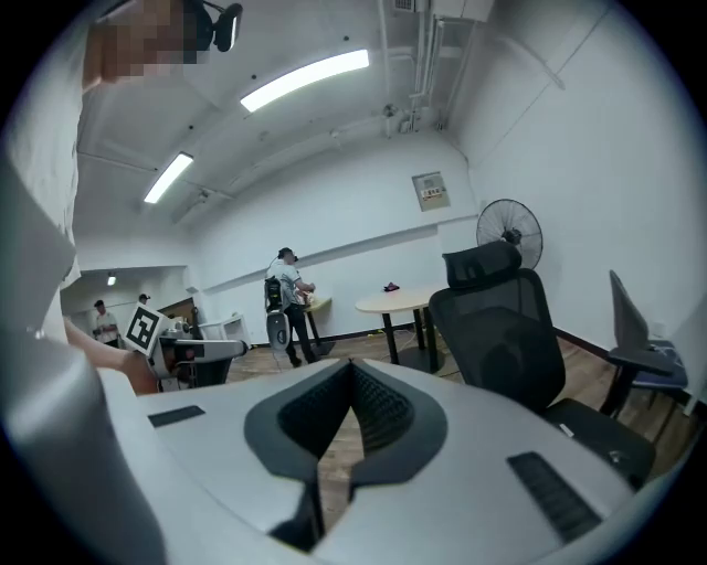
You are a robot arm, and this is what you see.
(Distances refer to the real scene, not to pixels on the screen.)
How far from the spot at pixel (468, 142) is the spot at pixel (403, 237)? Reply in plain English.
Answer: Straight-line distance, the spot at pixel (403, 237) to the spot at pixel (468, 142): 171.3 centimetres.
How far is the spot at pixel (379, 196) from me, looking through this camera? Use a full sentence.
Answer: The z-distance from the camera to the spot at pixel (379, 196) is 226.7 centimetres.
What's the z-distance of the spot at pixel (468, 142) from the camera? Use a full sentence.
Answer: In camera coordinates, the spot at pixel (468, 142) has a depth of 166.4 centimetres.
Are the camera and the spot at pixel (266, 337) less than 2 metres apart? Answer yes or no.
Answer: no
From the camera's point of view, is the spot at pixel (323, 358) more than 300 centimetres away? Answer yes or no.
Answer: no
